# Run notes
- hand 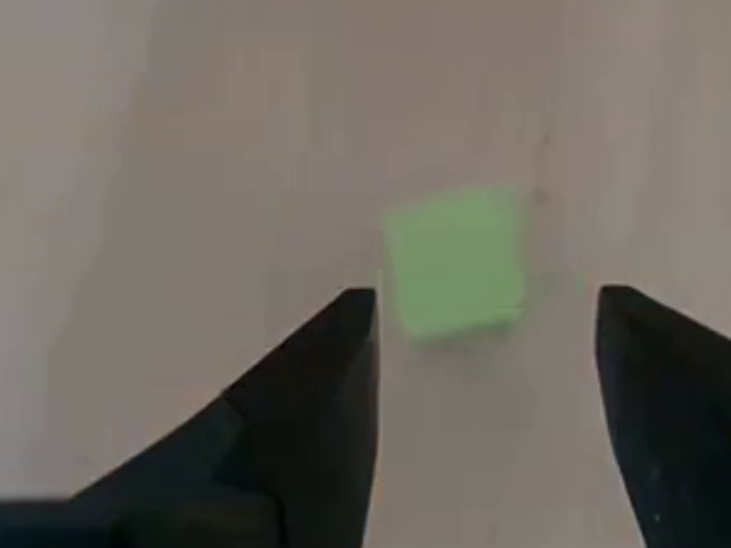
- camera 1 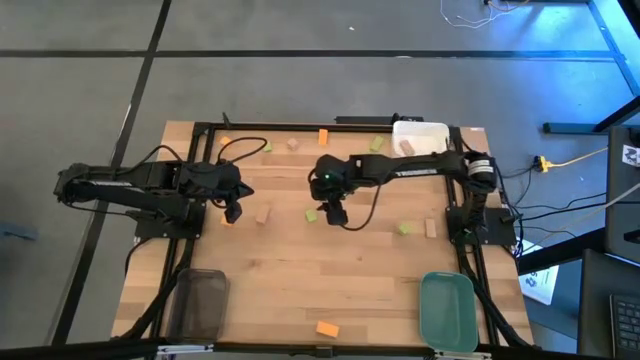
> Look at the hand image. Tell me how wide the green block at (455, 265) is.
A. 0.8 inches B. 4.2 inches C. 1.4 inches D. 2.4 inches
C.
